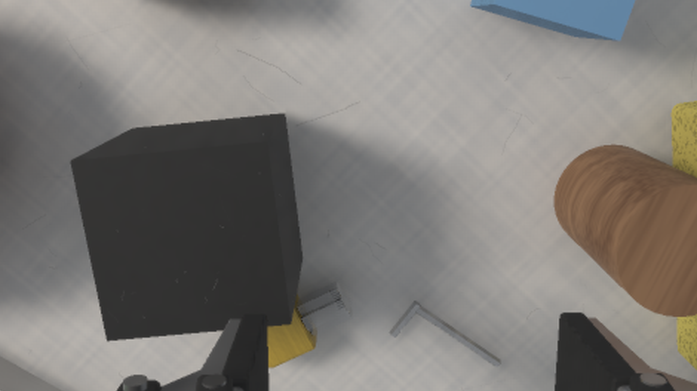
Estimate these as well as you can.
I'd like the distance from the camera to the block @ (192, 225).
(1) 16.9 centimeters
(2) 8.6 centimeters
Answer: 1
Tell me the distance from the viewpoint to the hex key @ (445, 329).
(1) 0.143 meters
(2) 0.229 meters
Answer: 2
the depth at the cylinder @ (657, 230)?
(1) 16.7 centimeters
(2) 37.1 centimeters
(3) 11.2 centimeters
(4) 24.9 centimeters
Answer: 1
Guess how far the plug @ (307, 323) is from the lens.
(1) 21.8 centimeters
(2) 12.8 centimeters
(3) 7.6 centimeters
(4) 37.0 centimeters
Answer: 1
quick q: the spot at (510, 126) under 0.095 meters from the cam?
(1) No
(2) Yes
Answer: 1
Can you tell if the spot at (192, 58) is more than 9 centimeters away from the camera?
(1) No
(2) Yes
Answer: 2
